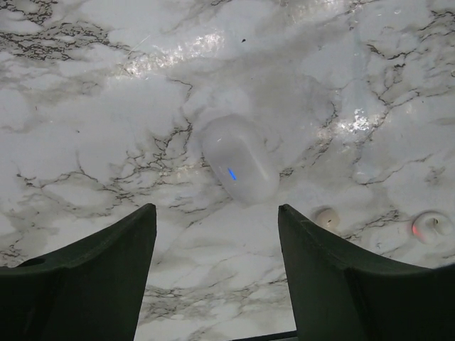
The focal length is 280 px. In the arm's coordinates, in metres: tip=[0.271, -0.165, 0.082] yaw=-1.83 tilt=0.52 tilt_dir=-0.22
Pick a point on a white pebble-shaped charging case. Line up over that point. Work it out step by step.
White pebble-shaped charging case: pixel (234, 152)
Going straight down, the gripper lands at: (222, 175)
Offset right in the image ≈ 0.009 m
Offset up in the image ≈ 0.015 m
Image right, in the arm's axes = (cos(yaw), sin(yaw)) = (cos(-1.83), sin(-1.83)) = (-0.256, -0.967)
Image up, in the arm's axes = (-sin(yaw), cos(yaw)) = (0.967, -0.256)
Move = offset right * image right + offset up * image up = 0.009 * (-0.256, -0.967) + 0.015 * (0.967, -0.256) = (0.012, -0.013) m
New position = tip + move = (0.271, -0.165) + (0.012, -0.013) = (0.283, -0.178) m
Distance to move = sqrt(0.012^2 + (-0.013)^2) = 0.018 m
Lined up before the move (within 0.02 m)? 0.018 < 0.02, so yes
